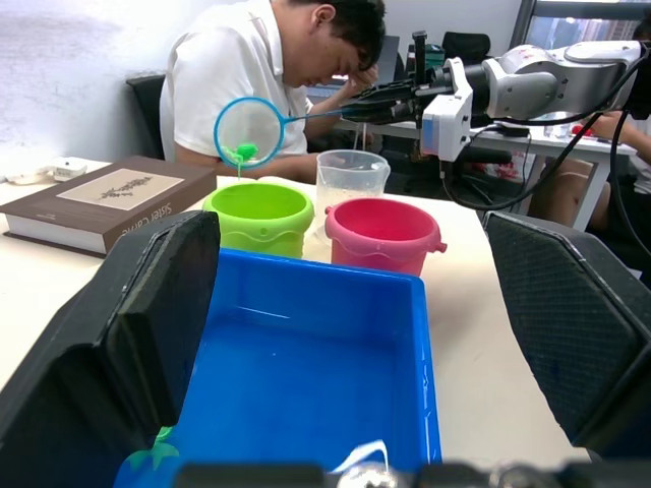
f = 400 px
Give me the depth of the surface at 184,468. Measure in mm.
45 mm
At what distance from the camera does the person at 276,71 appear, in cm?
89.1 cm
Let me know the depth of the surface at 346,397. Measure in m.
0.288 m
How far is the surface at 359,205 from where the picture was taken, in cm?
42.2 cm
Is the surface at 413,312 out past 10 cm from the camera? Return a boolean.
true
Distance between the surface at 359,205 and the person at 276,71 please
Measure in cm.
59.9 cm
